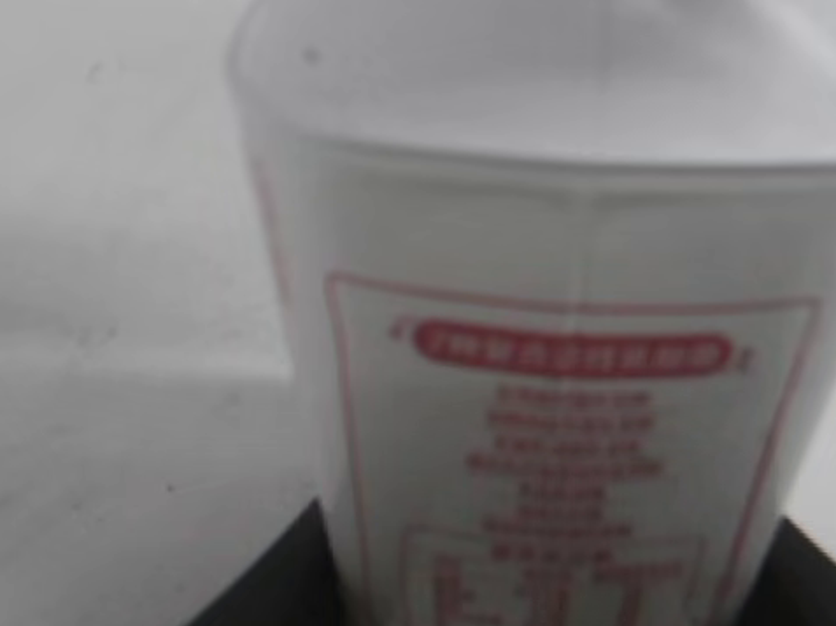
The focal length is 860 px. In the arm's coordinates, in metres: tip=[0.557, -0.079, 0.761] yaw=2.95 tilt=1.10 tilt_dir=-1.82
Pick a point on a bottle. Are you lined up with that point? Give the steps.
Bottle: pixel (572, 267)
Where the gripper would land if it went straight down: (531, 573)
Error right in the image: about -0.005 m (as if seen from straight overhead; perspective puts the point's pixel right of the landing spot)
Error up in the image: about -0.005 m (as if seen from straight overhead; perspective puts the point's pixel above the landing spot)
Image right, in the arm's axes = (cos(yaw), sin(yaw)) = (cos(2.95), sin(2.95)) = (-0.982, 0.190)
Image up, in the arm's axes = (-sin(yaw), cos(yaw)) = (-0.190, -0.982)
Move = error right * image right + error up * image up = -0.005 * (-0.982, 0.190) + (-0.005) * (-0.190, -0.982) = (0.006, 0.004) m
Goal = tip + move = (0.557, -0.079) + (0.006, 0.004) = (0.563, -0.075) m
Distance to move = sqrt(0.006^2 + 0.004^2) = 0.007 m
Lined up (within 0.02 m)? 0.007 < 0.02, so yes
